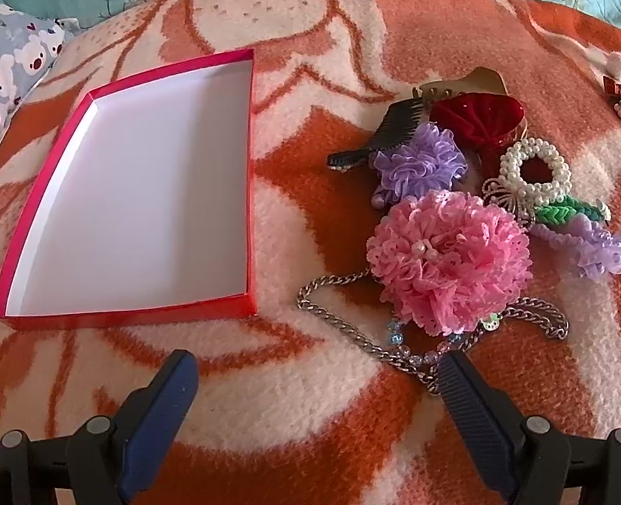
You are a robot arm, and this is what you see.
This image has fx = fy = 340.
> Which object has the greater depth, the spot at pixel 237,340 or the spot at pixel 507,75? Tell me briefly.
I'd go with the spot at pixel 507,75.
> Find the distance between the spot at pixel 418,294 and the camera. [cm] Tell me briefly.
17.3 centimeters, roughly.
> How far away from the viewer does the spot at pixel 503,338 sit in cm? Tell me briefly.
16.9 centimeters.
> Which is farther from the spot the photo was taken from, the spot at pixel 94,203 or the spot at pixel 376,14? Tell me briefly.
The spot at pixel 376,14 lies farther out.
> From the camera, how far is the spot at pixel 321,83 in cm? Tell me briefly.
Its depth is about 33.3 centimeters.
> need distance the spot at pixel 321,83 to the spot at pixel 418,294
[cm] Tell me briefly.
I get 26.1 centimeters.
